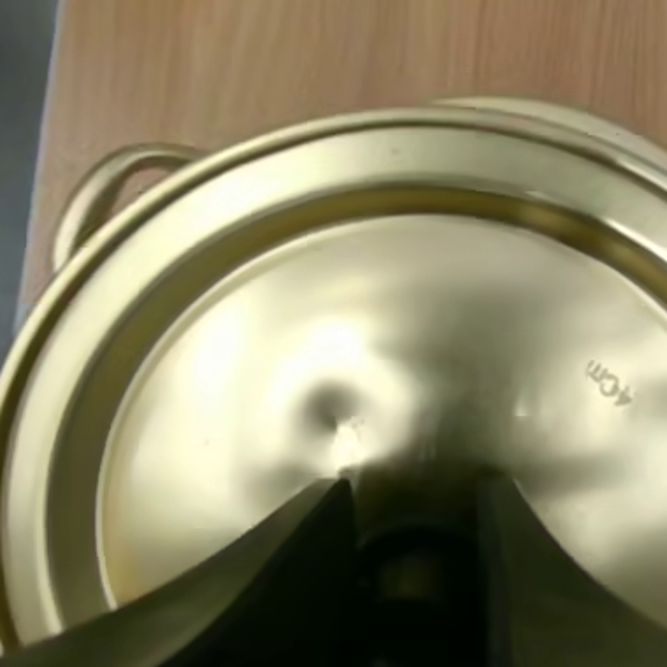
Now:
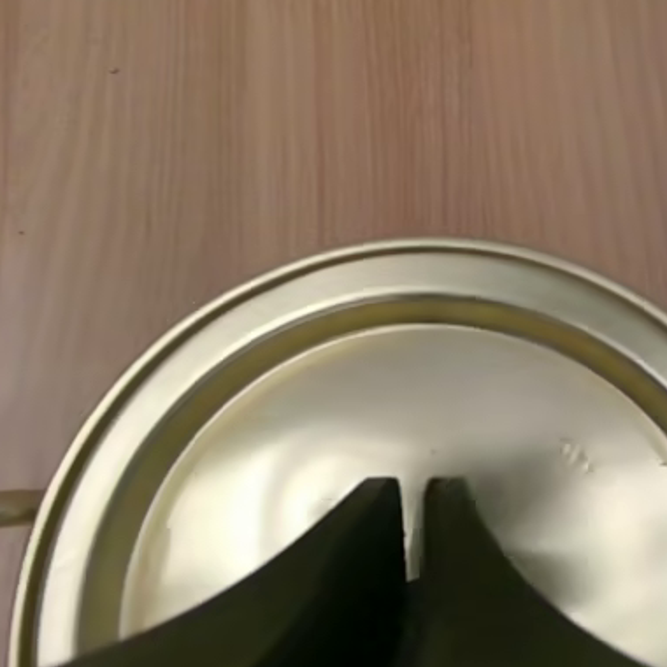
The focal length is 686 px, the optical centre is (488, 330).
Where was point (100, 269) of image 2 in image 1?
[276, 60]
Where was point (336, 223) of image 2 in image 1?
[493, 37]
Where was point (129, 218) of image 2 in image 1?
[304, 15]
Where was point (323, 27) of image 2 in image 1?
out of view
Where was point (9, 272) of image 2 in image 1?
[198, 56]
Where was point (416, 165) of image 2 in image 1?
out of view
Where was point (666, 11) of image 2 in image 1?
out of view
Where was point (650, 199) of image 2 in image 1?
out of view
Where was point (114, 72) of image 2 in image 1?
out of view
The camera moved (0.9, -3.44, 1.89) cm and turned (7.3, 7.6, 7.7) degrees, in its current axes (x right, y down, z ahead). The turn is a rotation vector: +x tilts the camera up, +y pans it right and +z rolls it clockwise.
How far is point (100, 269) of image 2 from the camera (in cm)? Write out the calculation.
In image 1: (276, 60)
Lens distortion: small
Corrected for the turn = (276, 60) rotated by (-7.3, -7.6, -7.7) degrees = (152, 182)
Shift in y = 182 - 269 = -87 px
Pixels from centre = 182 - 330 = -148 px
Depth = (focal length * move down - pixels from centre * move ahead) / shift = (686 * (-3.44) - (-148) * 1.89) / (-87) = (-2359.84 - (-279.72)) / (-87) = -2080.12 / (-87) = 23.9 cm
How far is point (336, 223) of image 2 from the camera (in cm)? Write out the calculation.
In image 1: (493, 37)
Lens distortion: small
Corrected for the turn = (493, 37) rotated by (-7.3, -7.6, -7.7) degrees = (371, 141)
Shift in y = 141 - 223 = -82 px
Pixels from centre = 141 - 330 = -189 px
Depth = (focal length * move down - pixels from centre * move ahead) / shift = (686 * (-3.44) - (-189) * 1.89) / (-82) = (-2359.84 - (-357.21)) / (-82) = -2002.63 / (-82) = 24.4 cm
